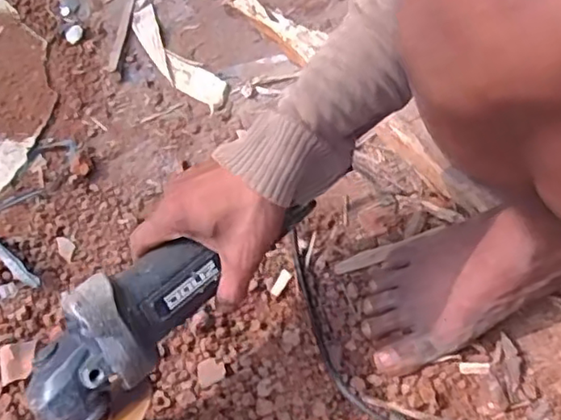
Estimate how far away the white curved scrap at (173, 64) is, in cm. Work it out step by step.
Opposite edges: (133, 14), (222, 108)
Real size: about 16.2 cm
Size in pixels = sqrt((222 - 133)^2 + (108 - 14)^2) = 129 px
Focal length: about 610 px
Depth = focal length * real size / size in pixels = 610 * 16.2 / 129 = 76.6 cm
